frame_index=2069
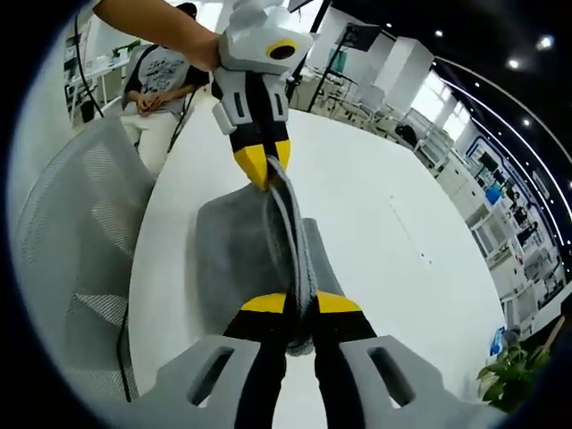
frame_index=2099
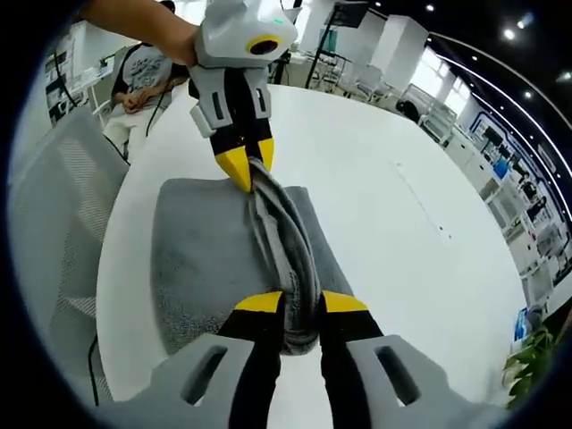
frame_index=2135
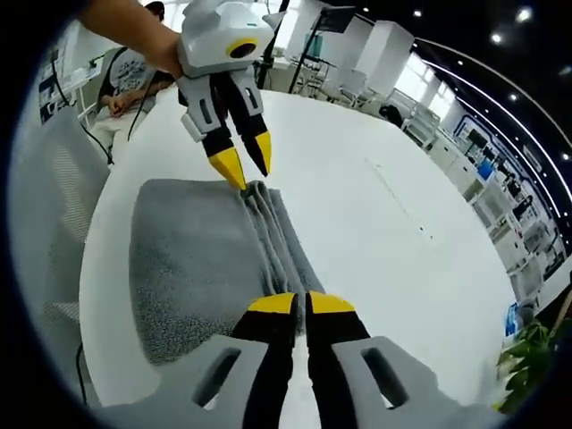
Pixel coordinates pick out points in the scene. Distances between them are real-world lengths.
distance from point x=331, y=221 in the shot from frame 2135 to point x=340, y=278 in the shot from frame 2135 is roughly 9.2 centimeters
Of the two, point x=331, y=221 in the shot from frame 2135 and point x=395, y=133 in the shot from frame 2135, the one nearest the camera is point x=331, y=221 in the shot from frame 2135.
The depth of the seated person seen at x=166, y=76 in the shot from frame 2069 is 62.5 centimeters.
